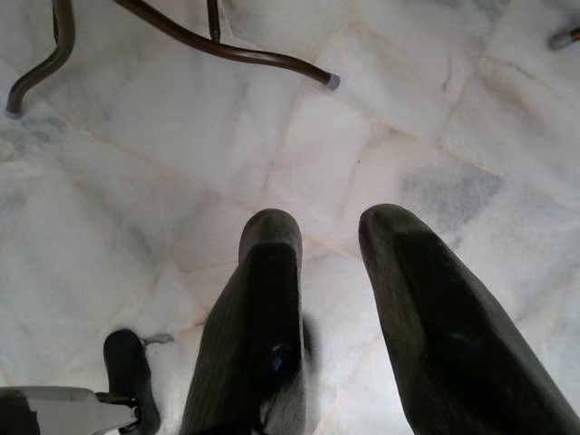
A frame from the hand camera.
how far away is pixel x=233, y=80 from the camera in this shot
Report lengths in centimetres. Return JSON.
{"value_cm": 70.2}
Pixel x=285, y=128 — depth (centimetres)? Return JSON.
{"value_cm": 68.8}
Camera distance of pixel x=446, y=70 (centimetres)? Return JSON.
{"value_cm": 68.6}
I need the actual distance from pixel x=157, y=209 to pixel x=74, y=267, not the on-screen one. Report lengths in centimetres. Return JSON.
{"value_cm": 18.8}
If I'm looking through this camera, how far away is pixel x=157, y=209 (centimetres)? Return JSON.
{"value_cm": 68.4}
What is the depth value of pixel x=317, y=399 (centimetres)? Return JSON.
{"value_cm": 63.6}
